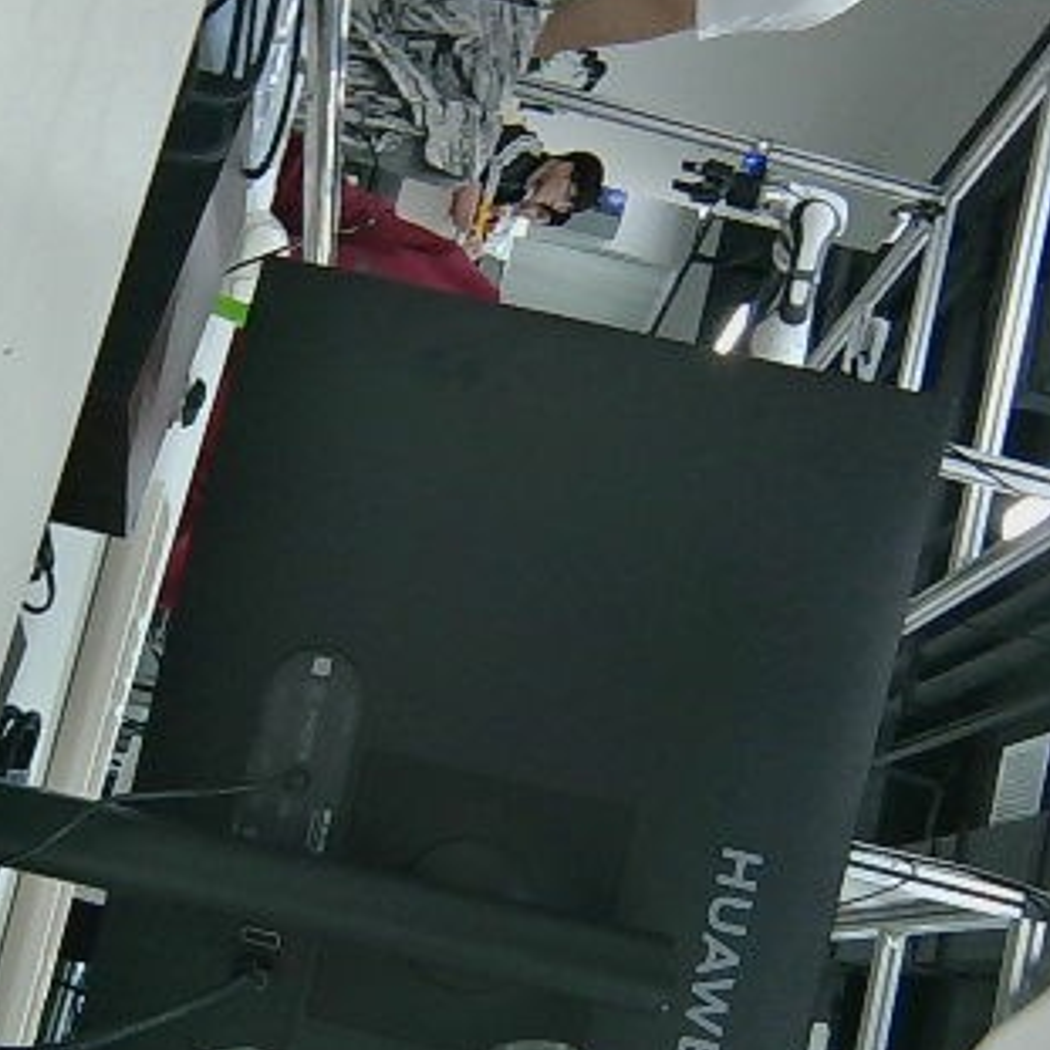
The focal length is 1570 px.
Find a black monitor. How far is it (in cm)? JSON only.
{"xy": [548, 589], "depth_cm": 68.1}
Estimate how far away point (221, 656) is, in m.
0.698
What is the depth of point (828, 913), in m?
0.677
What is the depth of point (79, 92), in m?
0.496
